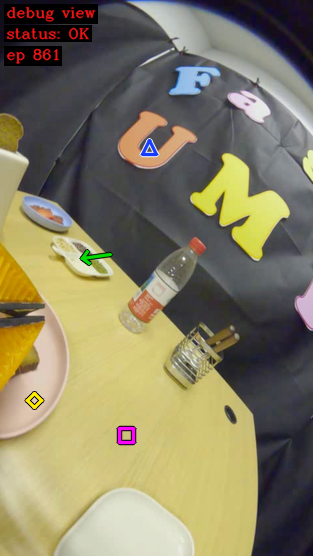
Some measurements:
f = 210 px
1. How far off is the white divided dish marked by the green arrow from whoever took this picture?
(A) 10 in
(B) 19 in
B
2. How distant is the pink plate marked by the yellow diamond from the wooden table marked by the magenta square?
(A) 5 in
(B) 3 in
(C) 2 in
A
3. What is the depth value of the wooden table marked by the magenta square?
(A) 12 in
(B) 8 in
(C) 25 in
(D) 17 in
B
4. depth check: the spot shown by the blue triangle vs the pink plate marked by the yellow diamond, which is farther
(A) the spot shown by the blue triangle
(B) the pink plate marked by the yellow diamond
A
